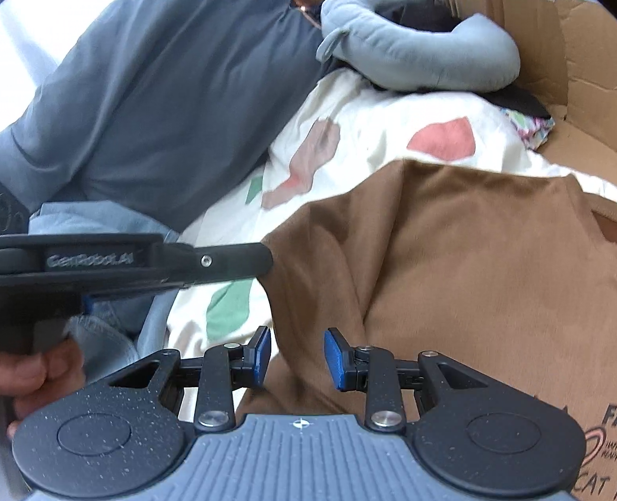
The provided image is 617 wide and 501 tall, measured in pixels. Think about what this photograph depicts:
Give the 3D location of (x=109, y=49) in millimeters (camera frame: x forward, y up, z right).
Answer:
(296, 320, -305)

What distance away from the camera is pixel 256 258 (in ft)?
0.46

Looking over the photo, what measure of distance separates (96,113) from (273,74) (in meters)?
0.28

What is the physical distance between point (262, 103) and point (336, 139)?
0.13 m

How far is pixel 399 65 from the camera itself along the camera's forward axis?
0.956ft

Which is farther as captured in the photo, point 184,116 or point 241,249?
point 184,116

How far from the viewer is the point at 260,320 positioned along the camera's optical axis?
0.26m

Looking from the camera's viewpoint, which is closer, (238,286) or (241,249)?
(241,249)

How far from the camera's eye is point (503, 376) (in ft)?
0.50

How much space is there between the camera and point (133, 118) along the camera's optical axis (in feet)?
1.16

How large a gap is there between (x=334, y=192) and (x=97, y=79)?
0.41 meters

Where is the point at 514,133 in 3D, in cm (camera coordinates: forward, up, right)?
(26.4, 14.2, 24.2)

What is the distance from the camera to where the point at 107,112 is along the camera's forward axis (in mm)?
331

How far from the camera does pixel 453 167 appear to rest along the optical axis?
0.849ft

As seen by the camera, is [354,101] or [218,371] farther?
[354,101]

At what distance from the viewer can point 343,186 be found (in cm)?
32.6

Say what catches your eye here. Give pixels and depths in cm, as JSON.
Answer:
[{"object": "brown garment", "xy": [464, 253], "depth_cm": 22.1}]

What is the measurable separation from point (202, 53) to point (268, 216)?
10.81 inches
